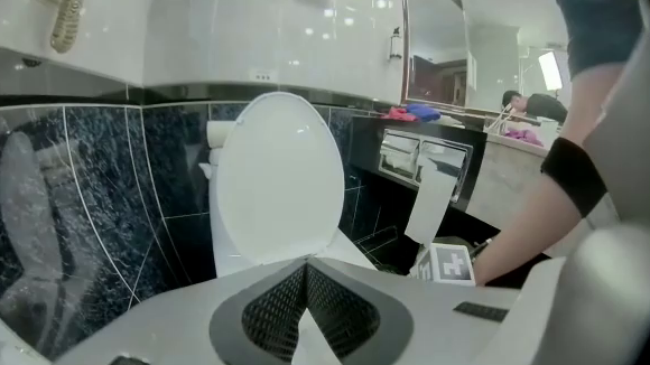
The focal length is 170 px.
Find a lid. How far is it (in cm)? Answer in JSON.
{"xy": [279, 180], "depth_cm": 42.6}
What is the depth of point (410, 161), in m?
0.51
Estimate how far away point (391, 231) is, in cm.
117.1
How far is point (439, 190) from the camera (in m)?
0.41
